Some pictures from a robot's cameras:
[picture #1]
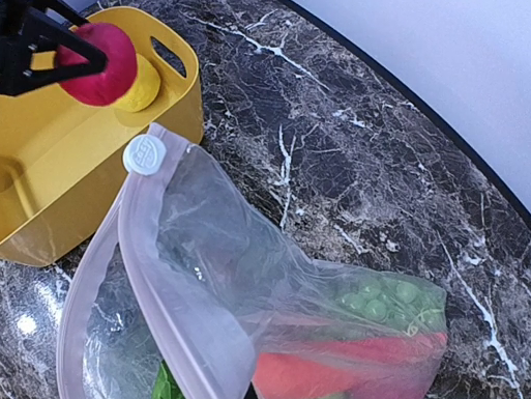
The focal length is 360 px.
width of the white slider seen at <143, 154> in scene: 1.5 cm
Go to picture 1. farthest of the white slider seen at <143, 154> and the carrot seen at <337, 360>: The carrot
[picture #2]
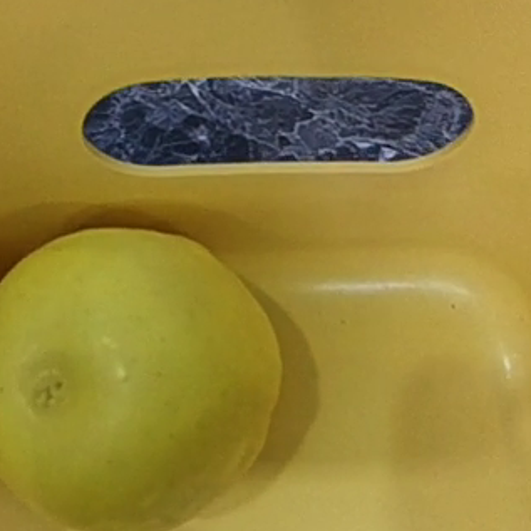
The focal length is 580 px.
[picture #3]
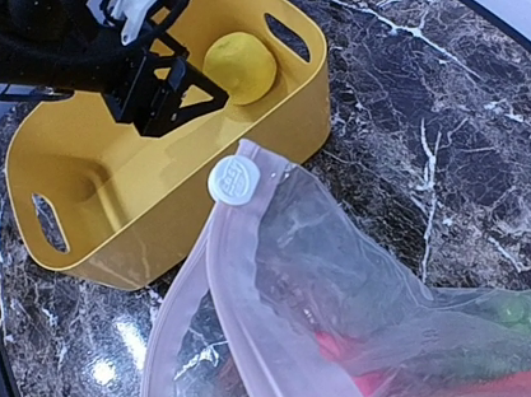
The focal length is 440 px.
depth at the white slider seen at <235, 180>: 13.5 cm
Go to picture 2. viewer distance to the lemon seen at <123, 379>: 10.4 cm
